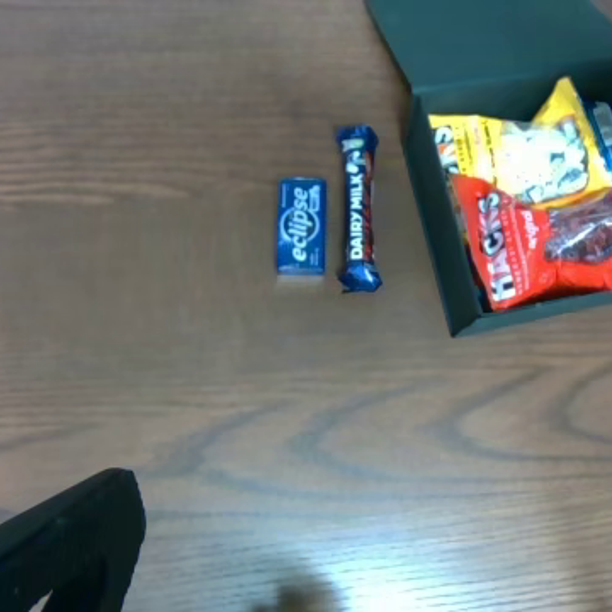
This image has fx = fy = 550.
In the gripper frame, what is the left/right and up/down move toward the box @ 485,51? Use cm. To center the box @ 485,51 on the tool axis, the gripper moves 7.8 centimeters to the right and 6.1 centimeters up.
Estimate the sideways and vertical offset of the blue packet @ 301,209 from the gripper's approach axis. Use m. It's 0.071 meters to the left and 0.055 meters down in the gripper's frame.
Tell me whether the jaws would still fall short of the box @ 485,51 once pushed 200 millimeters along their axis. Yes
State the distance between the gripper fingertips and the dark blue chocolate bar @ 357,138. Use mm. roughly 410 millimeters
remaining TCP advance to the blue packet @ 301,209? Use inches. 14.4 inches.
